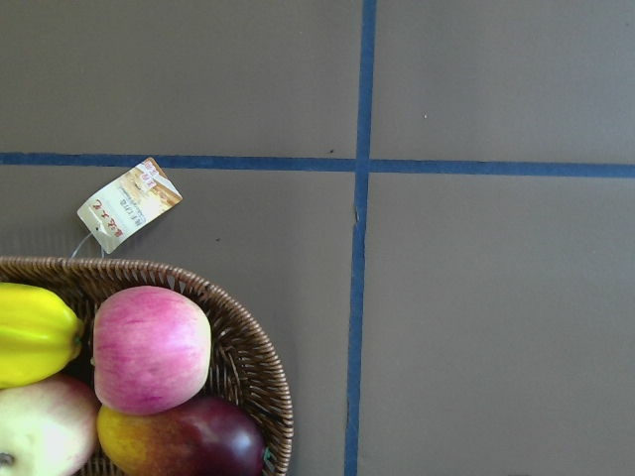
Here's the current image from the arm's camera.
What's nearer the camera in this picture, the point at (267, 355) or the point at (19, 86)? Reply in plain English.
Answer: Out of the point at (267, 355) and the point at (19, 86), closest to the camera is the point at (267, 355).
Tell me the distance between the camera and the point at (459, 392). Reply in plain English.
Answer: From the lens, the point at (459, 392) is about 35.0 centimetres away.
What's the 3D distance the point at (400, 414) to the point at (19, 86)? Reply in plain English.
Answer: The point at (19, 86) lies at a distance from the point at (400, 414) of about 39.4 centimetres.
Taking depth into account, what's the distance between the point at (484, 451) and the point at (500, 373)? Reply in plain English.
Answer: A straight line from the point at (484, 451) to the point at (500, 373) would be 6.2 centimetres long.
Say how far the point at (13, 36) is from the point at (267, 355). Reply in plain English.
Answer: The direct distance between the point at (13, 36) and the point at (267, 355) works out to 32.0 centimetres.
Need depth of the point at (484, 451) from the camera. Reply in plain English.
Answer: The point at (484, 451) sits 35.0 centimetres from the camera.
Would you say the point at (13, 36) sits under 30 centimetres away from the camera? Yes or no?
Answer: No.
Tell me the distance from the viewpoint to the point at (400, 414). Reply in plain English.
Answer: The photo places the point at (400, 414) at a depth of 35.3 centimetres.
